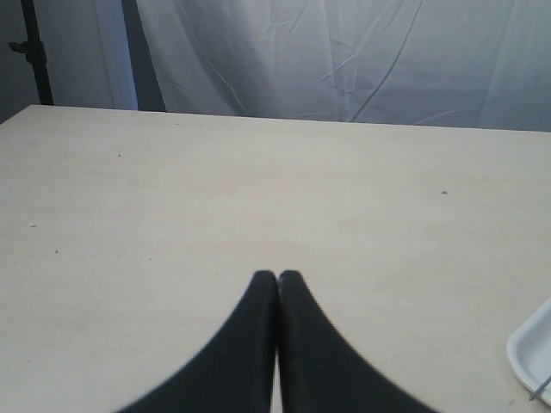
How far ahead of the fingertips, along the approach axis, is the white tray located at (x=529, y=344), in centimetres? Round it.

16

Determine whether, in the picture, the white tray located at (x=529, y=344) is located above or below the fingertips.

below

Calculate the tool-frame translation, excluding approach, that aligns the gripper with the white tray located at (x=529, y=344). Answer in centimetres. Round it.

right 19; down 15

